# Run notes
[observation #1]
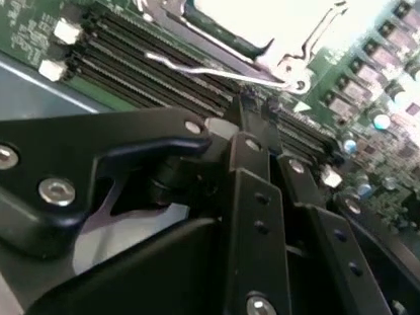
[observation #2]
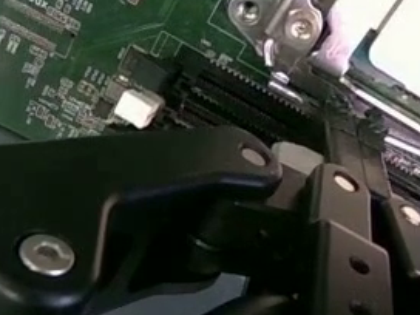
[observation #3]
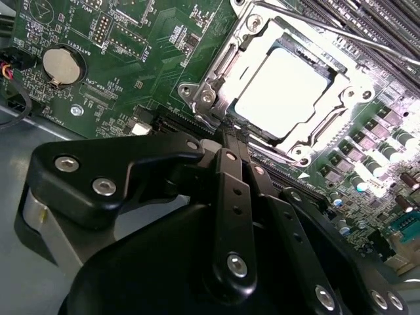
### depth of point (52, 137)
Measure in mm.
About 162 mm.

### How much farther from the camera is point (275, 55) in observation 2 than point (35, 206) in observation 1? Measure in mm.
82 mm.

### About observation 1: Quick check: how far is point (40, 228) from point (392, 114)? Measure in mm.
About 188 mm.

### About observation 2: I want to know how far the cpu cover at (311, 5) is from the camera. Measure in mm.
About 141 mm.

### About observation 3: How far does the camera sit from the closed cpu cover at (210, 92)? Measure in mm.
About 149 mm.

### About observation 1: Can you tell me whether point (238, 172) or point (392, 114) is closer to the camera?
Point (238, 172).

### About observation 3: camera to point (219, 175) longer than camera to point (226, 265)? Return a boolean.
True

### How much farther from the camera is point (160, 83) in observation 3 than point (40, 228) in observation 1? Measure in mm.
86 mm.

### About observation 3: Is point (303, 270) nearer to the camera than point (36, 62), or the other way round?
Point (303, 270).

